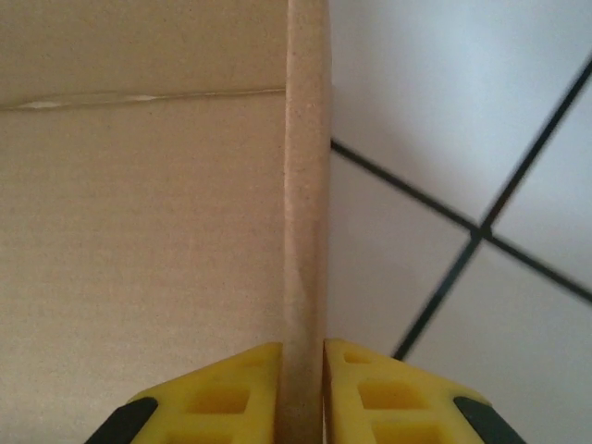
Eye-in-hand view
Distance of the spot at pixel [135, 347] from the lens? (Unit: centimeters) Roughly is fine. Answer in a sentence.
The spot at pixel [135, 347] sits 12 centimeters from the camera.
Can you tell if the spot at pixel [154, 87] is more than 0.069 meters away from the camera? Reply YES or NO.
YES
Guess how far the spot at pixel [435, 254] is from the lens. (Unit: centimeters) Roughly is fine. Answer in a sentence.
Relative to the camera, the spot at pixel [435, 254] sits at a depth of 11 centimeters.
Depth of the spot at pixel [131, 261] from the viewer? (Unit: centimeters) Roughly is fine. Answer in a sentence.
In camera coordinates, the spot at pixel [131, 261] has a depth of 13 centimeters.
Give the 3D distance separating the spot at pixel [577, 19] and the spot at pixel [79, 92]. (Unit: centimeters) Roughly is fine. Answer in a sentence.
The 3D distance between the spot at pixel [577, 19] and the spot at pixel [79, 92] comes to 18 centimeters.
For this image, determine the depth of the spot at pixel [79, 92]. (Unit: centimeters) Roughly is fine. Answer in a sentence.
The estimated depth of the spot at pixel [79, 92] from the camera is 14 centimeters.
